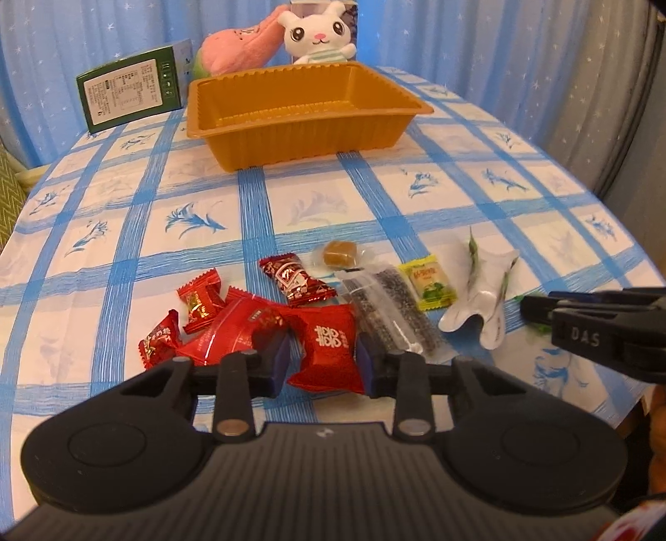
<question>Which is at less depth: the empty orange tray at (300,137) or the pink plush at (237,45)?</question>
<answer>empty orange tray</answer>
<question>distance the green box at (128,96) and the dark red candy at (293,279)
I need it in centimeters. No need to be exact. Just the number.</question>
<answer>51</answer>
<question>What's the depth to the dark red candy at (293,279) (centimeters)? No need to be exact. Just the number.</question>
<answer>20</answer>
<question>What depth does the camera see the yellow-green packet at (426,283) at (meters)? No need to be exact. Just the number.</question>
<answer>0.20</answer>
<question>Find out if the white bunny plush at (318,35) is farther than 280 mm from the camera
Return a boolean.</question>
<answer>True</answer>
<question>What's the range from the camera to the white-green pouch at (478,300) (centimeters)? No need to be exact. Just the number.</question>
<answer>18</answer>
